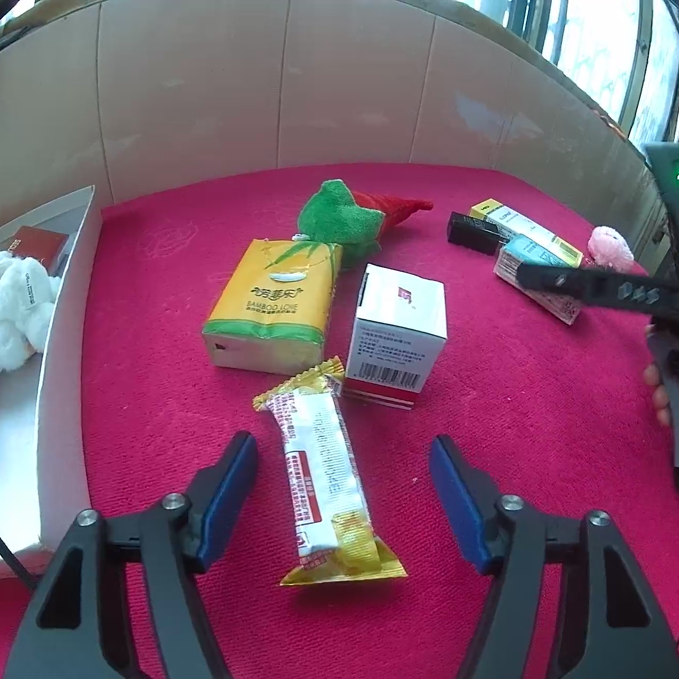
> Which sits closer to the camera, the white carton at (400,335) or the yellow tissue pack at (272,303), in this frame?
The white carton.
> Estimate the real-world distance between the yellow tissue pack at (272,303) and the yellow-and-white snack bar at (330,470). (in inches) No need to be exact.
3 inches.
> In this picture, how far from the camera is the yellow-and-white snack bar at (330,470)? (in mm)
97 millimetres.
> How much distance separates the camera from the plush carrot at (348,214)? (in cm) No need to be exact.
17 centimetres.
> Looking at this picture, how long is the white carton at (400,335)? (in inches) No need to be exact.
2 inches.
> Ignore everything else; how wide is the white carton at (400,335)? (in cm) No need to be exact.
3 centimetres.
